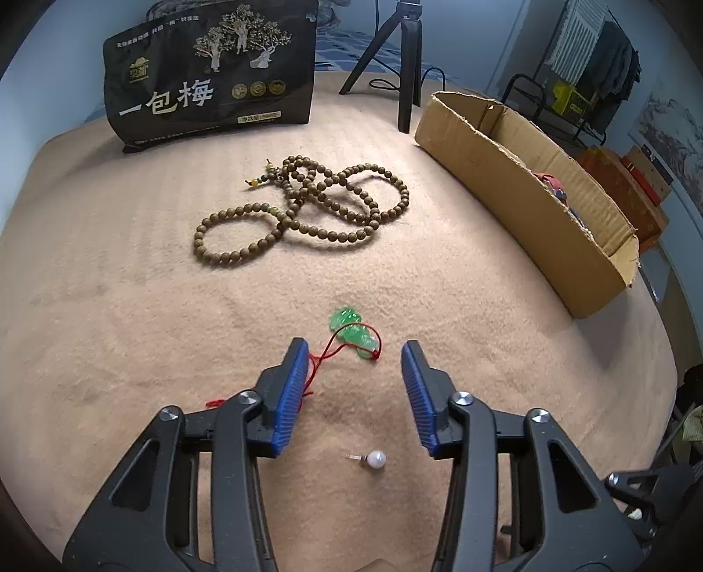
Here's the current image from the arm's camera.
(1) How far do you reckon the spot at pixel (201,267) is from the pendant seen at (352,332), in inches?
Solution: 4.0 inches.
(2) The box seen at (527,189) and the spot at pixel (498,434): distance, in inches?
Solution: 7.3 inches.
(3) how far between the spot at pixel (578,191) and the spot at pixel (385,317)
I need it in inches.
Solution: 12.4 inches.
